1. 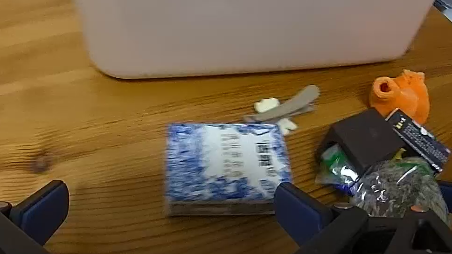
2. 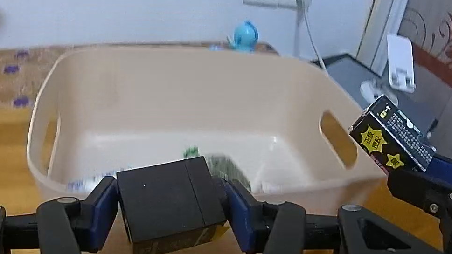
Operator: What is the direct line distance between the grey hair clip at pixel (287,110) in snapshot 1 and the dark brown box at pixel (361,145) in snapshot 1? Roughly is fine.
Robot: about 58 mm
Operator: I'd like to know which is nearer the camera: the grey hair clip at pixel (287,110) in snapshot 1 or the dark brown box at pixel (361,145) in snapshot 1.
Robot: the dark brown box
